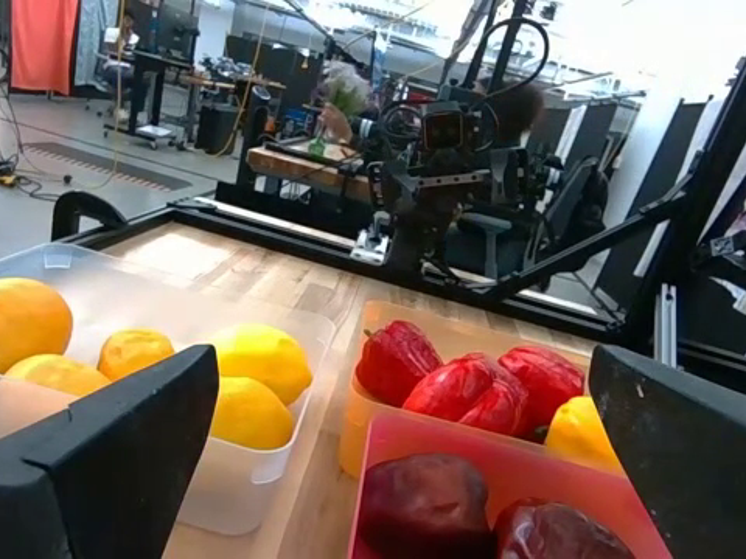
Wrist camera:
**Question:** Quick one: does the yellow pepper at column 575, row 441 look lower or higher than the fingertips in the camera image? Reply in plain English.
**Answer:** The yellow pepper at column 575, row 441 is lower in the camera image.

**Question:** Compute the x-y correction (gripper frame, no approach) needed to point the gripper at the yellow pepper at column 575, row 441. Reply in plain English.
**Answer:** The in-plane displacement from the gripper axis to the yellow pepper at column 575, row 441 amounts to 14.7 cm right and 18.2 cm down.

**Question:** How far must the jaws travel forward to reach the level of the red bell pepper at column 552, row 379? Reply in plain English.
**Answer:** To be level with the red bell pepper at column 552, row 379, the gripper must still advance 27.8 cm.

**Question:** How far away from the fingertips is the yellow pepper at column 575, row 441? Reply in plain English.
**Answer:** Straight-line range from the fingertips to the yellow pepper at column 575, row 441: 31.7 cm.

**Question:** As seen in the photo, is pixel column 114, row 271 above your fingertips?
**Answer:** Yes.

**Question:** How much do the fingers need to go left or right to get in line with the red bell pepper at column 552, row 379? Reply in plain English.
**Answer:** Lining my fingers up with the red bell pepper at column 552, row 379 takes a sideways move of 15.0 cm right.

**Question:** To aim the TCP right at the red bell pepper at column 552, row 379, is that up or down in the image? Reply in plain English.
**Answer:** To point straight at the red bell pepper at column 552, row 379, the robot's hand shifts in its camera picture down.

